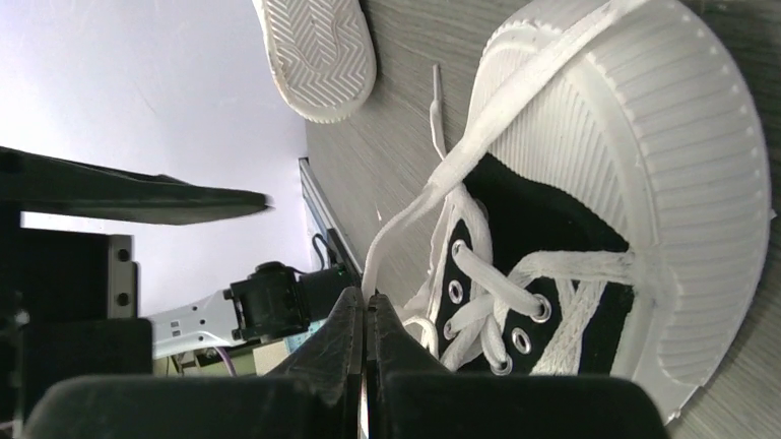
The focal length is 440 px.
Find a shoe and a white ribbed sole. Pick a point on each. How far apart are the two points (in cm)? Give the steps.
Shoe: at (596, 185), depth: about 10.6 cm
White ribbed sole: at (635, 134), depth: about 9.8 cm
Offset across the image: about 1.1 cm
Depth offset = 10.6 - 9.8 = 0.8 cm
Distance = sqrt(offset across the image^2 + depth offset^2) = sqrt(1.1^2 + 0.8^2) = 1.4 cm
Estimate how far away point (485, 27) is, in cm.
19.7
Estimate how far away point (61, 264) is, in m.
0.184
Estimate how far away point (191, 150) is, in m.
0.705
